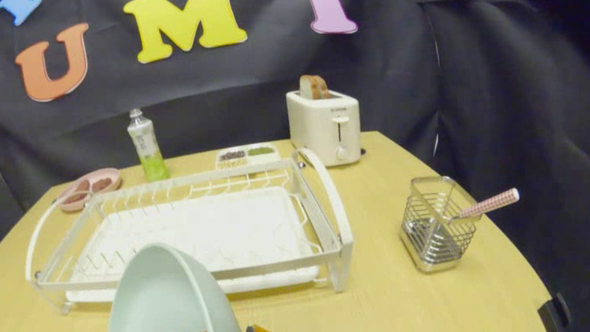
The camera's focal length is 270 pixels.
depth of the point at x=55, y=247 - 36.4 cm.
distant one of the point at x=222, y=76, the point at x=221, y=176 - The point at x=222, y=76.
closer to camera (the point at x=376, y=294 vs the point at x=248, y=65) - The point at x=376, y=294.
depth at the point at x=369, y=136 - 86.8 cm.
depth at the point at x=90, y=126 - 72.6 cm.
